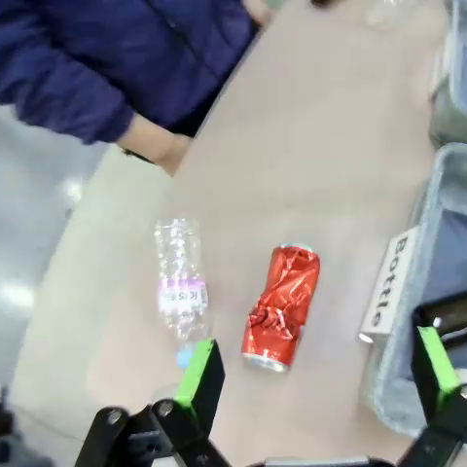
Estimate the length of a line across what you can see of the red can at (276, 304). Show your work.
Actual span ≈ 5.4 cm
Endpoints: (258, 298), (307, 315)
Apparent span = √((307 - 258)² + (315 - 298)²) = 52 px
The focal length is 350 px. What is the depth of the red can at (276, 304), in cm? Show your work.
Distance = focal length × actual span / apparent span = 350 × 5.4 / 52 = 36.3 cm
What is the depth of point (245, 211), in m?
0.436
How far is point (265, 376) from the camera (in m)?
0.367
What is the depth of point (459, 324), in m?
0.303
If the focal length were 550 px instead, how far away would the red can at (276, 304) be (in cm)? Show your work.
Distance = focal length × actual span / apparent span = 550 × 5.4 / 52 = 57.1 cm
